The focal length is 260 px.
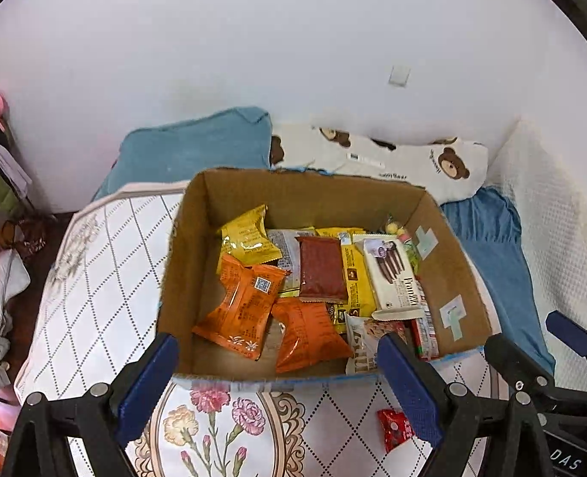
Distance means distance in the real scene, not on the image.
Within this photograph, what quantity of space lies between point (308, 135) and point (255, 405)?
100.7 cm

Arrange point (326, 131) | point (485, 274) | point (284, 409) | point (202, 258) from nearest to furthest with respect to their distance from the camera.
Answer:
point (284, 409) < point (202, 258) < point (485, 274) < point (326, 131)

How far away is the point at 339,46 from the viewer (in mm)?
801

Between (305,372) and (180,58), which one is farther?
(180,58)

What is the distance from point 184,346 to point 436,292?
1.087 feet

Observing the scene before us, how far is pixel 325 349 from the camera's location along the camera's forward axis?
0.846ft

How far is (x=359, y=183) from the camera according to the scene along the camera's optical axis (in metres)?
0.350

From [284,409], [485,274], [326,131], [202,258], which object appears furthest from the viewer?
[326,131]

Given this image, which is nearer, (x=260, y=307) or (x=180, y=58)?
(x=260, y=307)

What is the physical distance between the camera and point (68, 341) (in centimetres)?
25.1

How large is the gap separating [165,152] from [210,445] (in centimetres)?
107.8

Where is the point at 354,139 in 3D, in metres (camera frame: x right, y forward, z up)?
(0.267, 1.064, 0.431)

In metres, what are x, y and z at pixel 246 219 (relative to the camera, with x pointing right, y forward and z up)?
(-0.060, 0.332, 0.024)

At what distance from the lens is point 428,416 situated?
61 mm

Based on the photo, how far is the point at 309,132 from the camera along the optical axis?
1.048m

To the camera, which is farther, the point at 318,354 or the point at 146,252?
the point at 146,252

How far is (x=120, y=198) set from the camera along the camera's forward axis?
41.4 centimetres

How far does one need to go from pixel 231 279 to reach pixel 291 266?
7.4 centimetres

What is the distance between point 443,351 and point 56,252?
2051 mm

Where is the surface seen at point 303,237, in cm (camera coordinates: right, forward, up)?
(1.3, 32.8, 0.1)

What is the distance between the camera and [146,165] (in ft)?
3.169

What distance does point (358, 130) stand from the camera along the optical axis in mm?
1097

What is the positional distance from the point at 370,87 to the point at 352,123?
0.195m
